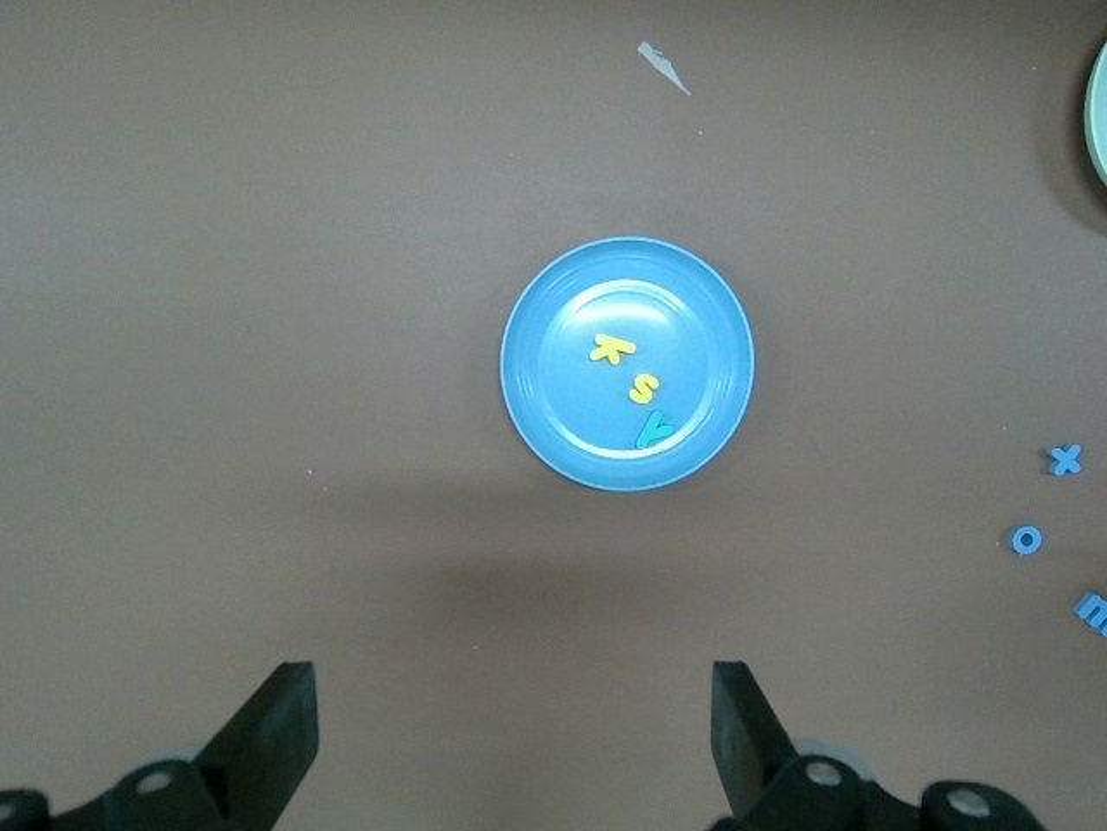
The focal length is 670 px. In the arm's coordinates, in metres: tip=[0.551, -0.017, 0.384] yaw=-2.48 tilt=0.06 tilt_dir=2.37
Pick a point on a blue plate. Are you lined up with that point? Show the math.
Blue plate: at (628, 341)
Spot straight below the gripper: (542, 434)
Offset right in the picture ≈ 0.071 m
Offset up in the picture ≈ 0.072 m
Picture right, in the arm's axes = (cos(yaw), sin(yaw)) = (cos(-2.48), sin(-2.48)) = (-0.789, -0.614)
Picture up, in the arm's axes = (-sin(yaw), cos(yaw)) = (0.614, -0.789)
Move = offset right * picture right + offset up * picture up = 0.071 * (-0.789, -0.614) + 0.072 * (0.614, -0.789) = (-0.012, -0.100) m
Goal = tip + move = (0.551, -0.017) + (-0.012, -0.100) = (0.539, -0.117) m
Length of the move = sqrt((-0.012)^2 + (-0.100)^2) = 0.101 m
Lined up (within 0.02 m)? 0.101 >= 0.02, so no
